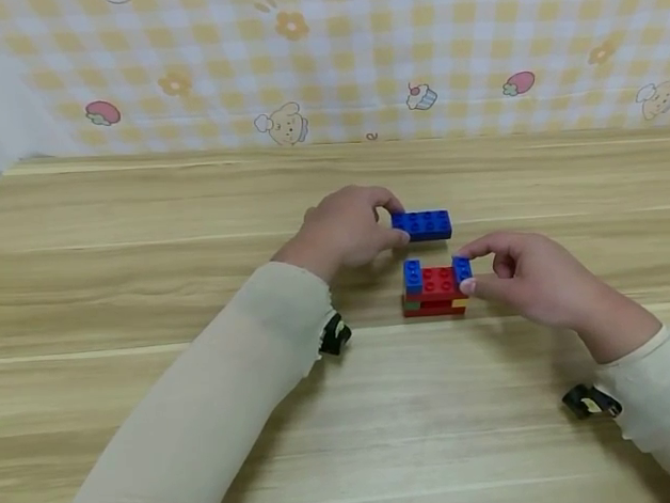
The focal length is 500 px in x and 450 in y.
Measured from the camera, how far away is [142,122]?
2.135ft

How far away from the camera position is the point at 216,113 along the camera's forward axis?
0.641 m

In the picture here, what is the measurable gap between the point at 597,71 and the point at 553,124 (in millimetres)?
94

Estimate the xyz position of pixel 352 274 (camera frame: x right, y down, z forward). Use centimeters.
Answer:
(2.0, 2.7, 55.2)

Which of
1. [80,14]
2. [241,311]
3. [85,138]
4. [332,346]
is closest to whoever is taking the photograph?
[241,311]

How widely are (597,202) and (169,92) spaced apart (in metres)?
0.531

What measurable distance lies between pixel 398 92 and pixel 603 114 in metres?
0.292

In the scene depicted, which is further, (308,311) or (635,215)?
(635,215)

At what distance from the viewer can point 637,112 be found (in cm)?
63.3

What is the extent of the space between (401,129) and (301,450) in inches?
17.65

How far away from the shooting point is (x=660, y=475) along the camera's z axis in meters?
0.400

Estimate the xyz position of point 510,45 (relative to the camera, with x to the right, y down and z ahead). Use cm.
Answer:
(20.4, -26.8, 55.2)

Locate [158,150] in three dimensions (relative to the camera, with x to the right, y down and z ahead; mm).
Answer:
(-228, -148, 694)

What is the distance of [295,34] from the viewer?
0.544m

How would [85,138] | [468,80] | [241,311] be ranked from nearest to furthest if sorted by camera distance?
[241,311] < [468,80] < [85,138]

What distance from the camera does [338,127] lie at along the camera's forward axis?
2.175 ft

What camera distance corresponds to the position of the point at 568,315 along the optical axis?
367 mm

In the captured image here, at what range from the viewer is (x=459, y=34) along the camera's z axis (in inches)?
21.59

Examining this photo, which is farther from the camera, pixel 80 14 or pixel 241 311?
pixel 80 14

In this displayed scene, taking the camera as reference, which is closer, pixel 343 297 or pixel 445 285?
pixel 445 285

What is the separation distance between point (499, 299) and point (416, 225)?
5.65 inches

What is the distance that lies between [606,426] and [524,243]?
203 mm

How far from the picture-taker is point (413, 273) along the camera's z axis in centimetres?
46.1
